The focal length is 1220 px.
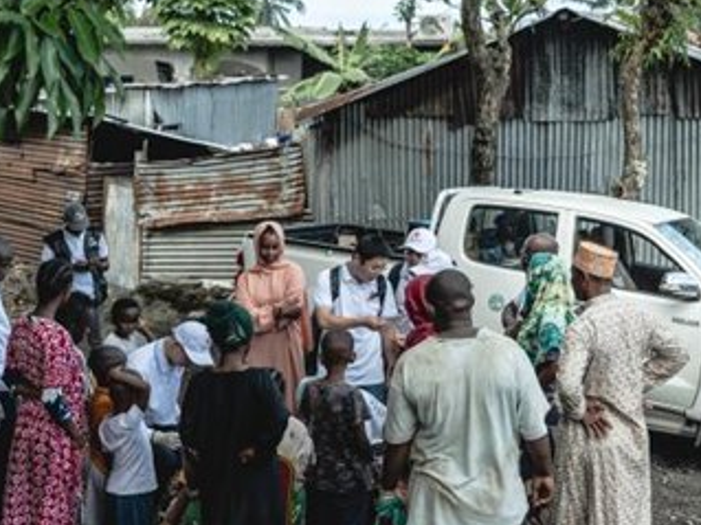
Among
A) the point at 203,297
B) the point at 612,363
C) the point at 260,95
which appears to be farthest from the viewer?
the point at 260,95

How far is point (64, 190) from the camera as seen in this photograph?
596 inches

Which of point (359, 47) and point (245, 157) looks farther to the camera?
point (359, 47)

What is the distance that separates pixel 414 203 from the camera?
581 inches

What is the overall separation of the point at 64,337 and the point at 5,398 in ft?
2.49

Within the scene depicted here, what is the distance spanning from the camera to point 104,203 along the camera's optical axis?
15.0m

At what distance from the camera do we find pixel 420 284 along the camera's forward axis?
23.6 feet

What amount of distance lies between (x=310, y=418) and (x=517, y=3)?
756 centimetres

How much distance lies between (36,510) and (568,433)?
246 cm

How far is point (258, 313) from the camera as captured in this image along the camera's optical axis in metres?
7.18

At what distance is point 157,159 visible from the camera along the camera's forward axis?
16.0m

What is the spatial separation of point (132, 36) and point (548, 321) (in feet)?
90.6

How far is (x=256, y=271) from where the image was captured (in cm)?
729

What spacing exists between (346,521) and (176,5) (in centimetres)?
2099

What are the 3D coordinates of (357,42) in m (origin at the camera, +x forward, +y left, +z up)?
(26.94, -0.15, 4.90)

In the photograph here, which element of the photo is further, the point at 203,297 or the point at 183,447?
the point at 203,297

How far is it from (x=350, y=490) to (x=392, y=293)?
2059mm

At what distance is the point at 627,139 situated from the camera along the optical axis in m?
12.4

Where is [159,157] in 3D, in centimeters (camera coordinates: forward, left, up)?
(1602, 246, 138)

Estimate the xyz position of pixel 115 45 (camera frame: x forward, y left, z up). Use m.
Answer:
(4.23, 0.80, 0.75)

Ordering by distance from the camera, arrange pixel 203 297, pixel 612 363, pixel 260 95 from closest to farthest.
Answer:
1. pixel 612 363
2. pixel 203 297
3. pixel 260 95

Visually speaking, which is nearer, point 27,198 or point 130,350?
point 130,350

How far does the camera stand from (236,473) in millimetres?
5148
